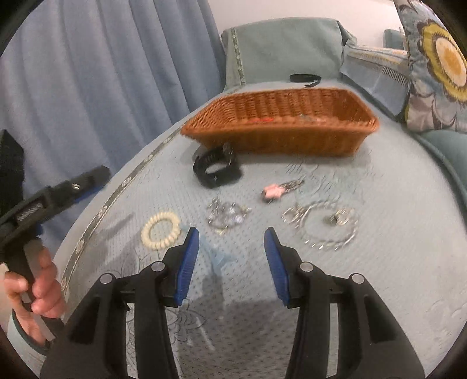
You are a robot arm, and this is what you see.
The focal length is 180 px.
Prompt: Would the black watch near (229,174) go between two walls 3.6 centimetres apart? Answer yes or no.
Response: No

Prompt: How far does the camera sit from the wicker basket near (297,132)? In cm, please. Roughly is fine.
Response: About 19 centimetres

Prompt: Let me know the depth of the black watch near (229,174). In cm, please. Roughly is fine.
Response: About 22 centimetres

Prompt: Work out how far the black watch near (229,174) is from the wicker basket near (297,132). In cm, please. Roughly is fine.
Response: About 10 centimetres

